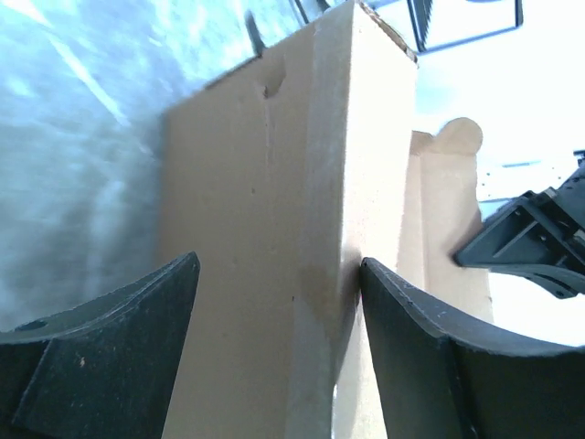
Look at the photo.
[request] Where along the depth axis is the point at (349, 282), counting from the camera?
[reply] About 0.137 metres
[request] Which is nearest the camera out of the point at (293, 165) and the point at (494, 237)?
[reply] The point at (293, 165)
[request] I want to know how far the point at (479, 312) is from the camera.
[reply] About 0.320 metres
